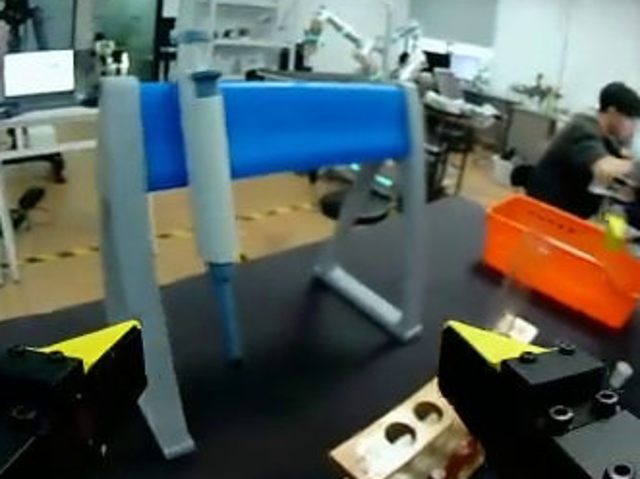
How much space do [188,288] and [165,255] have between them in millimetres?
1567

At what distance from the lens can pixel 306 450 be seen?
31.4cm

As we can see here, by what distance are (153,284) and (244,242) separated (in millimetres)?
1970

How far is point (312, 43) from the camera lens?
2.887 m

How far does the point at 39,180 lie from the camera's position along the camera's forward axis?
2.462 meters

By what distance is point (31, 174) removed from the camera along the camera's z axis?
8.300ft

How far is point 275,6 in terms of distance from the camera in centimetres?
444.6

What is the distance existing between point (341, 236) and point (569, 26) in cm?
537.4

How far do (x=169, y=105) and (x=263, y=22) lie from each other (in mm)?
5028

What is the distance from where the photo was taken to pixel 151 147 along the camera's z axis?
0.235 metres

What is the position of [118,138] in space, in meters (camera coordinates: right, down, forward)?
(-0.118, -0.057, 0.215)

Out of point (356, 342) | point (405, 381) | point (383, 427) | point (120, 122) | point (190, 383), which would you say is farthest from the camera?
point (356, 342)

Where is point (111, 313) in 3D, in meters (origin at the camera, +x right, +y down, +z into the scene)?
(-0.198, 0.078, 0.357)

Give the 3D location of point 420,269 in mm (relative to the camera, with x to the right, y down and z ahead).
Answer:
(109, 34, 439)

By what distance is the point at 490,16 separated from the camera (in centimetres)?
482.9

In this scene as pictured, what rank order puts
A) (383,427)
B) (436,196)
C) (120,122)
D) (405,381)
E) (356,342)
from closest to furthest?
(120,122), (383,427), (405,381), (356,342), (436,196)

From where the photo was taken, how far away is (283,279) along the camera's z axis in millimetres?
543

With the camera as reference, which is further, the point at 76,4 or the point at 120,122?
the point at 76,4

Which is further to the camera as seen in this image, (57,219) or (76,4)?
(76,4)

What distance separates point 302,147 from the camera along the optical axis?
0.310 meters

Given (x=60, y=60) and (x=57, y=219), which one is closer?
(x=60, y=60)

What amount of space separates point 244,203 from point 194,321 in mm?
2242

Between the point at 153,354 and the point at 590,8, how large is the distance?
222.43 inches
